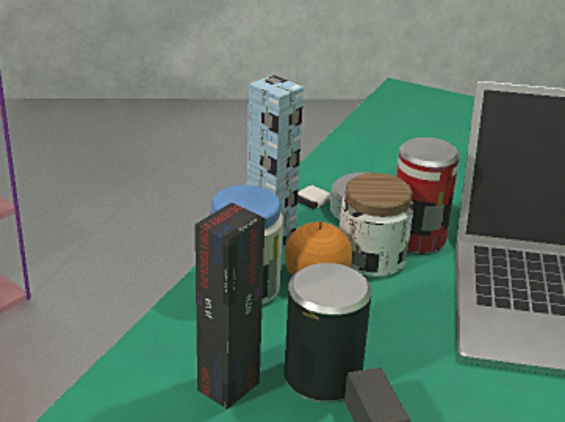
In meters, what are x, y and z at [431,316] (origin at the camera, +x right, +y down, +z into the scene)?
(0.155, 0.110, 0.952)

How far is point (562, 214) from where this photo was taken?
1033 mm

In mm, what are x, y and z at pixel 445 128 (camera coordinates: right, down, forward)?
(237, -120, 1325)

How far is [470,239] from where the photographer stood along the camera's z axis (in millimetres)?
1052

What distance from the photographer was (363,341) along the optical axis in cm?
82.1

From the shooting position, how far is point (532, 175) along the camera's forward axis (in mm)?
1031

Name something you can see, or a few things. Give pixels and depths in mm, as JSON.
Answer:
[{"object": "can", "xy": [429, 189], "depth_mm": 998}, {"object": "jar", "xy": [377, 222], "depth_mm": 962}]

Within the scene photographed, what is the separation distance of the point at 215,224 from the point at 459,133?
0.660 m

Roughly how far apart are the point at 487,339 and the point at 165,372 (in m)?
0.319

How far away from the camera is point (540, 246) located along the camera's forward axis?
1042 millimetres

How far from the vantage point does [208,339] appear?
0.799 metres

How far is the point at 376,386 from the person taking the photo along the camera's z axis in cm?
80.3

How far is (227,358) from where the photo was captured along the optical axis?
79.3 cm
